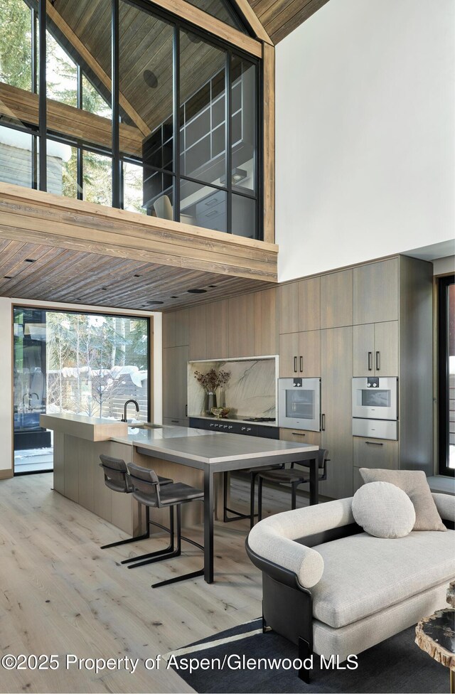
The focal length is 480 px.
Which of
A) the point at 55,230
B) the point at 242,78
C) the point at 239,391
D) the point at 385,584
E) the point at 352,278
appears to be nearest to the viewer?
the point at 385,584

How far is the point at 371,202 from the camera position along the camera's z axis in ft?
15.0

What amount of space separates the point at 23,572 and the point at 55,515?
55.8 inches

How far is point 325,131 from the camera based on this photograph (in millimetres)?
5051

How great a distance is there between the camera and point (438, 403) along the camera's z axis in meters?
4.72

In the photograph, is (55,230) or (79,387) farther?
(79,387)

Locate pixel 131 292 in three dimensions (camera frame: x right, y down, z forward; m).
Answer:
(-1.26, -0.72, 6.37)

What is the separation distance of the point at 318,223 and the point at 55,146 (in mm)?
2701

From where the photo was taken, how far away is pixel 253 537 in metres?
2.39

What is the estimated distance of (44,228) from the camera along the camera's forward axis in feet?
13.2

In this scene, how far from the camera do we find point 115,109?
4.75m

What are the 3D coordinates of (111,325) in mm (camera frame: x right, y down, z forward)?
(-1872, -351, 7840)

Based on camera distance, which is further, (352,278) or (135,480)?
(352,278)

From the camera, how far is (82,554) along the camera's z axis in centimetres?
362

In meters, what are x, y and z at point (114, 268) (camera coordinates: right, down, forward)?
(-1.15, -0.80, 4.90)

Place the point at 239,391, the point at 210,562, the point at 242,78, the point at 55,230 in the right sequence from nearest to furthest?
1. the point at 210,562
2. the point at 55,230
3. the point at 242,78
4. the point at 239,391

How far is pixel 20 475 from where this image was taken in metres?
6.68

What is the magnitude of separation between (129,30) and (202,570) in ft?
20.0

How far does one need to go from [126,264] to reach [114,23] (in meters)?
2.34

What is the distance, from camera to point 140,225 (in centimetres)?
454

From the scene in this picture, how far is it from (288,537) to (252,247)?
352cm

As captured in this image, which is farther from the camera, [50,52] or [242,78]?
[242,78]

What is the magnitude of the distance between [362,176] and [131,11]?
3.60 m
